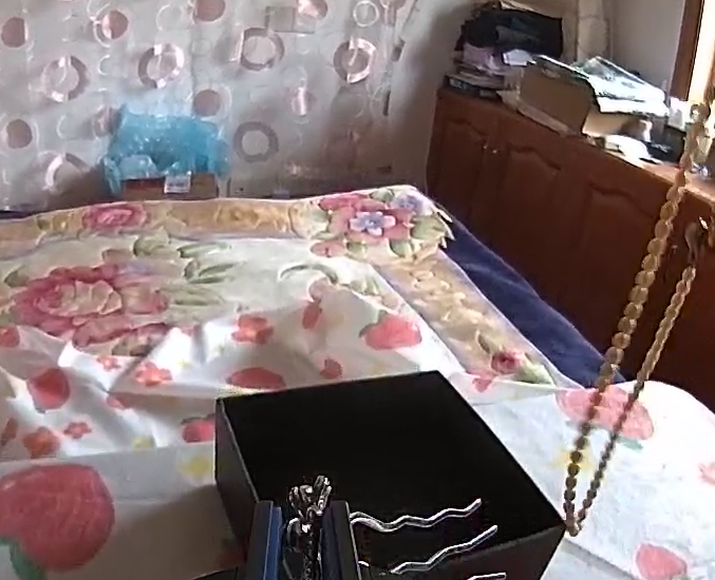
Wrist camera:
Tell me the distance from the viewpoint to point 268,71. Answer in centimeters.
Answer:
It's about 204.7 centimeters away.
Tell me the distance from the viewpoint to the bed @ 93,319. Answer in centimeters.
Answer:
It's about 99.3 centimeters away.
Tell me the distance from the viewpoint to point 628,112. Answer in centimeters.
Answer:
It's about 171.1 centimeters away.
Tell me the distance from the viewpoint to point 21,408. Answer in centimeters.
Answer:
It's about 70.9 centimeters away.
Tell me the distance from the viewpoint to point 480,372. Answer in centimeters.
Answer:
It's about 100.5 centimeters away.
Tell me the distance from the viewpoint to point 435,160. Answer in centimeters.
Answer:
It's about 240.5 centimeters away.
